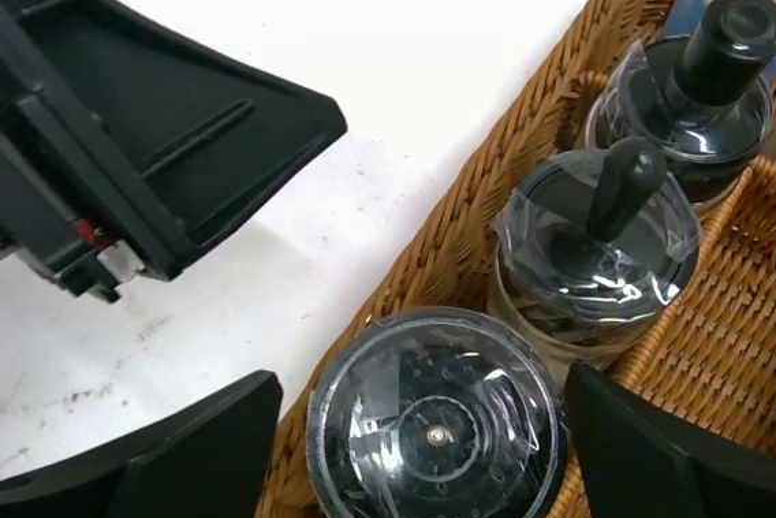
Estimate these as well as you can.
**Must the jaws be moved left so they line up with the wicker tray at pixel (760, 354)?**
Nope

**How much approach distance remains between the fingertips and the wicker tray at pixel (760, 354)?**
Approximately 73 millimetres.

